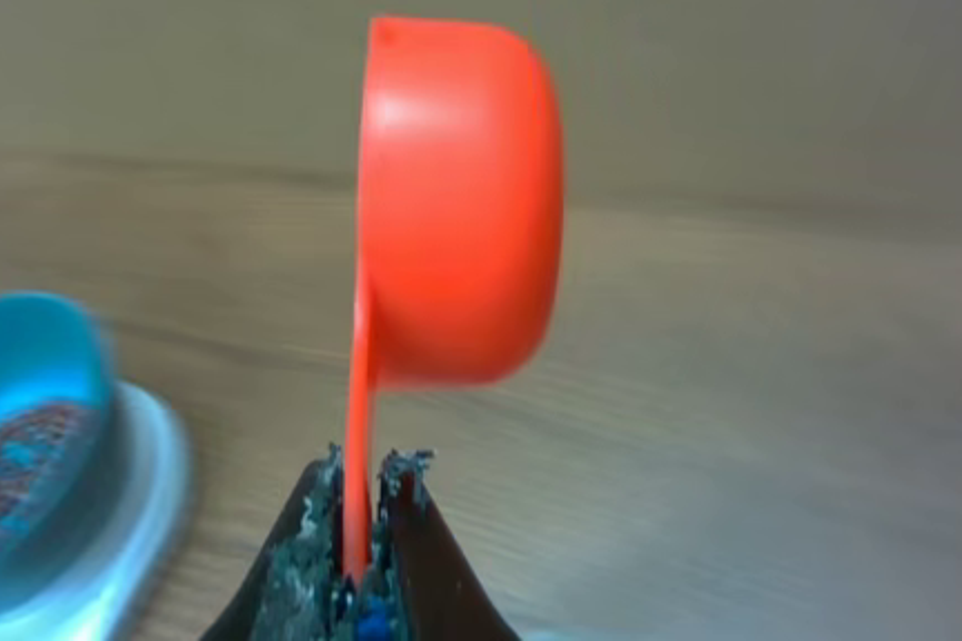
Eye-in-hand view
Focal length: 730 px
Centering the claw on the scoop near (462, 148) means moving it 0.01 m to the right and 0.04 m up.
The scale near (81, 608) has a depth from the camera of 0.34 m.
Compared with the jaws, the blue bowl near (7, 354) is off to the left.
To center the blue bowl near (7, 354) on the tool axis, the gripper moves 0.21 m to the left and 0.16 m down.
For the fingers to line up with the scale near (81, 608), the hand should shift 0.14 m to the left.
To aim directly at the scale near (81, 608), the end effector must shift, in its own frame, down.
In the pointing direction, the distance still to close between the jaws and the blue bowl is 0.27 m.
